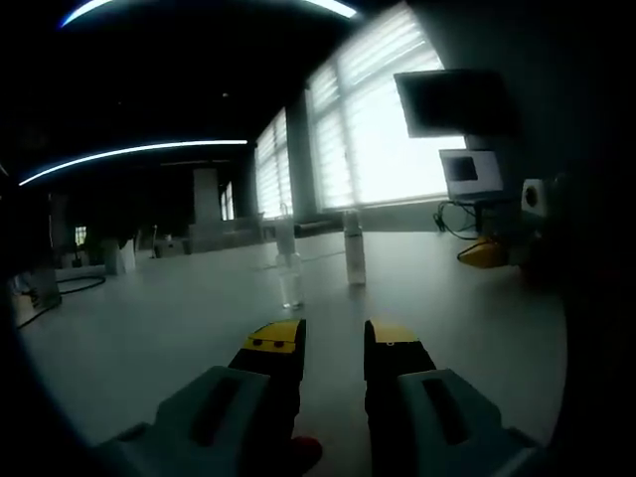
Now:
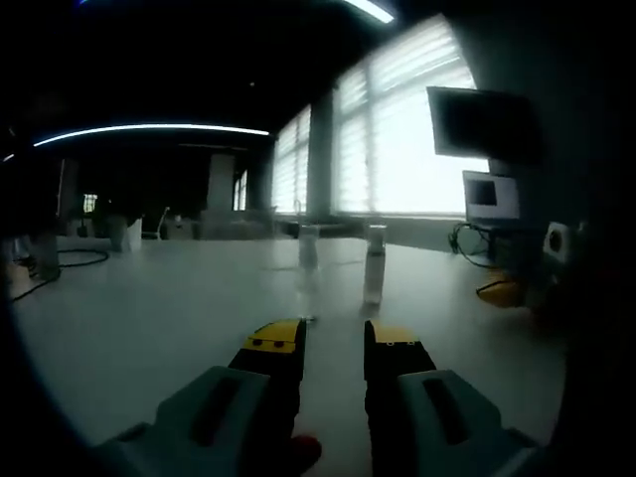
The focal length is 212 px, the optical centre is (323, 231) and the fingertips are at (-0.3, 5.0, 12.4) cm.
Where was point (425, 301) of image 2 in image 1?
[413, 282]
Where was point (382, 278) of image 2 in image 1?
[363, 259]
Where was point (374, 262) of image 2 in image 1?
[352, 243]
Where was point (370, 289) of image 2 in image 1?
[352, 270]
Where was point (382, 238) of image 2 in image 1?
[357, 220]
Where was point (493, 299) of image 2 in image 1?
[477, 262]
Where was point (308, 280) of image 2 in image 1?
[289, 267]
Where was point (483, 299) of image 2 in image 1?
[466, 263]
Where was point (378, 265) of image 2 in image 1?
[356, 246]
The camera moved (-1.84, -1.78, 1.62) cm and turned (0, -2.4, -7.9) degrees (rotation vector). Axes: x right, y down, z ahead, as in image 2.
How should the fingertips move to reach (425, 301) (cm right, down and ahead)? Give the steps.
Match in image 1: (413, 282)
Lens distortion: too large to triangulate
Depth: about 31.2 cm
Right of the camera: about 17.3 cm
Down from the camera: about 11.9 cm
From the fingertips = (right, down, depth) - fingertips = (17.3, 11.9, 31.2) - (-0.3, 5.0, 12.4) = (17.6, 6.9, 18.8) cm
Would the fingertips close on that exact spot? no
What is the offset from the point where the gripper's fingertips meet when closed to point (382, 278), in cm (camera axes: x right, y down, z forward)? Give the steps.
Match in image 1: (363, 259)
Lens distortion: too large to triangulate
Depth: about 31.1 cm
Right of the camera: about 9.1 cm
Down from the camera: about 7.3 cm
From the fingertips = (right, down, depth) - fingertips = (9.1, 7.3, 31.1) - (-0.3, 5.0, 12.4) = (9.4, 2.3, 18.7) cm
Would the fingertips close on that exact spot? no
